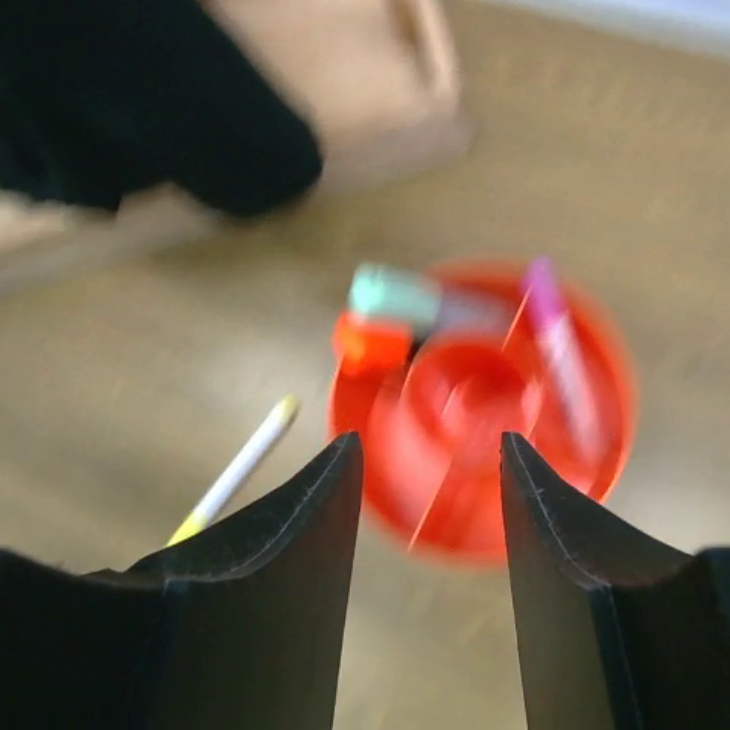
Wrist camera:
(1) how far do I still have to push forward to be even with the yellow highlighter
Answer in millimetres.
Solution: roughly 150 millimeters
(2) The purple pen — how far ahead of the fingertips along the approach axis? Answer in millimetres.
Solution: roughly 127 millimeters
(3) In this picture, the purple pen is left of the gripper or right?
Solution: right
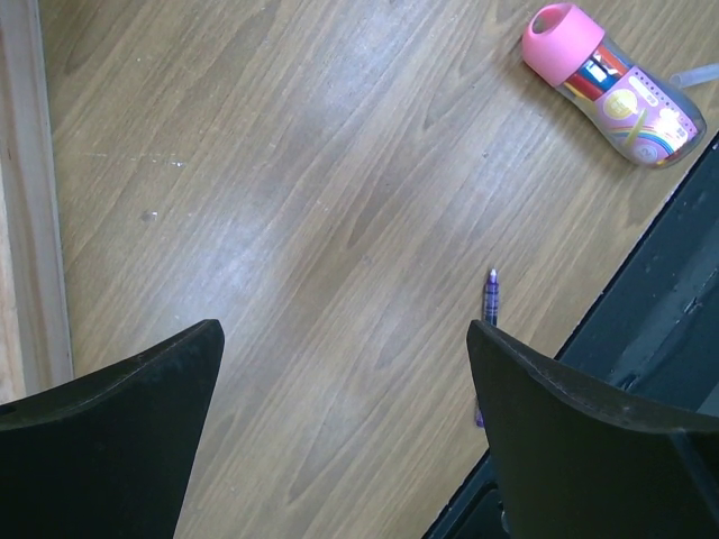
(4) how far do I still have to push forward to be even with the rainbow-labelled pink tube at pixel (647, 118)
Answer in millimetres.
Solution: roughly 179 millimeters
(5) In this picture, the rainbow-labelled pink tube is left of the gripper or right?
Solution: right
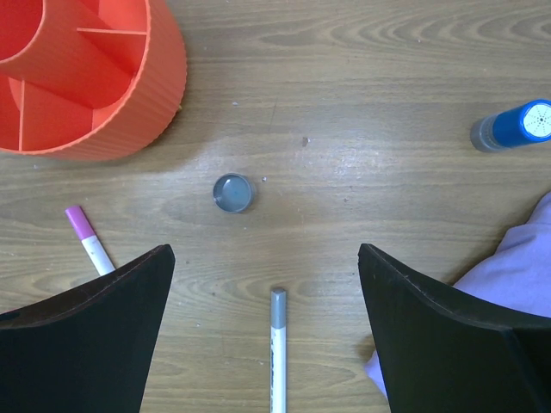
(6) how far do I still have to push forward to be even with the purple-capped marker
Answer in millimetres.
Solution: roughly 97 millimeters
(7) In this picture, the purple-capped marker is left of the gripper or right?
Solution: left
